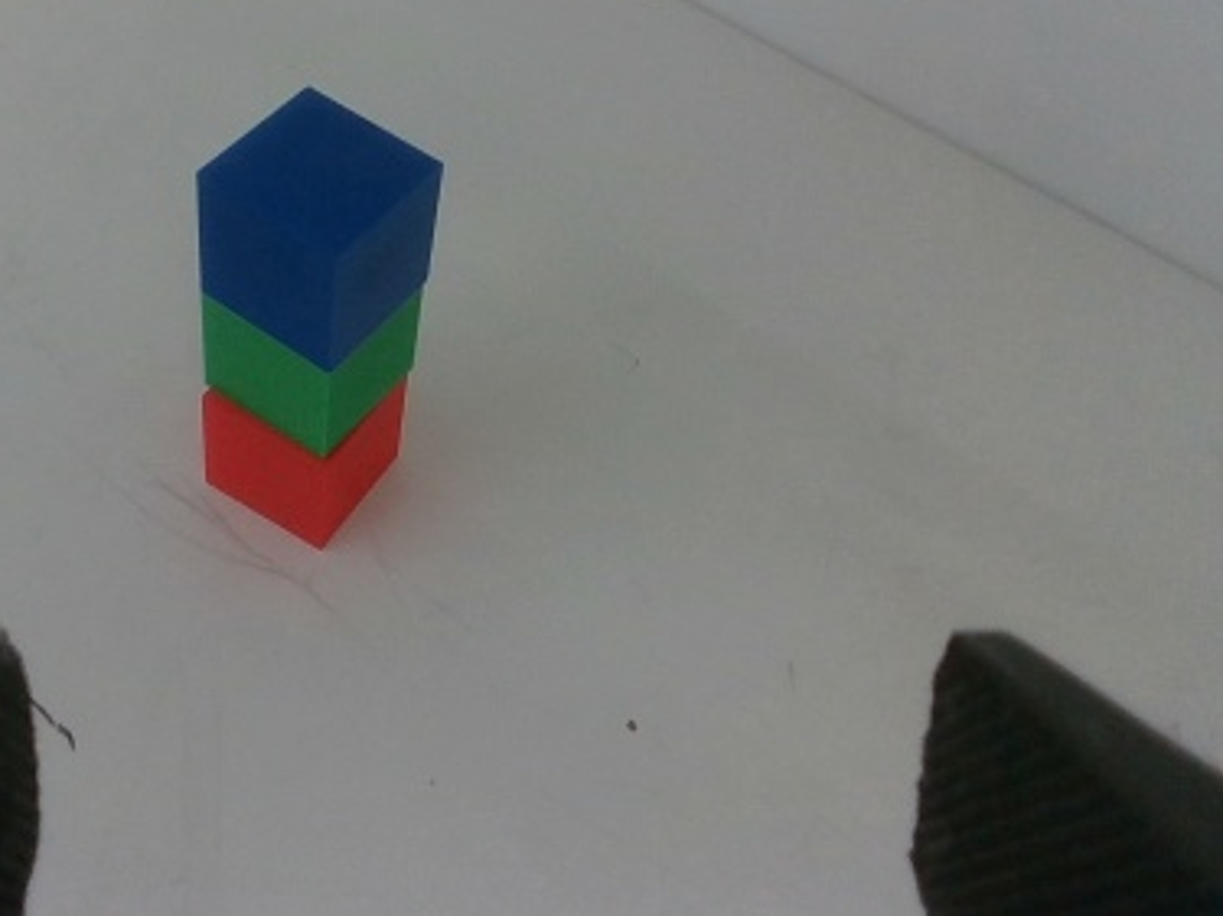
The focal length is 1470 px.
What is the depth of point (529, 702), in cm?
49.3
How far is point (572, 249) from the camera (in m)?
0.628
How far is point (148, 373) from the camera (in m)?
0.564
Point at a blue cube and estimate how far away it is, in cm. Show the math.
Pixel: (317, 193)
Endpoints: (252, 320), (375, 127)
Span in the image = sqrt((375 - 252)^2 + (320 - 127)^2) = 229 px
Actual span: about 6.7 cm
Depth = focal length * actual span / span in the image = 1470 * 6.7 / 229 = 43.0 cm
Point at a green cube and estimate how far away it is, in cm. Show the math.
Pixel: (311, 399)
Endpoints: (208, 378), (407, 372)
Span in the image = sqrt((407 - 208)^2 + (378 - 372)^2) = 199 px
Actual span: about 6.5 cm
Depth = focal length * actual span / span in the image = 1470 * 6.5 / 199 = 48.0 cm
